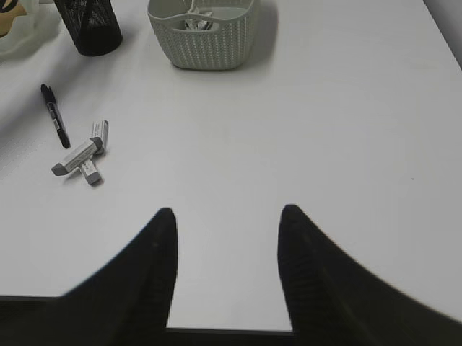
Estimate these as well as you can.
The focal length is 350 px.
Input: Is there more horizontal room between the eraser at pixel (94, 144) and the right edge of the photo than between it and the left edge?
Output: Yes
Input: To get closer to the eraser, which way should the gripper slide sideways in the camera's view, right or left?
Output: Left
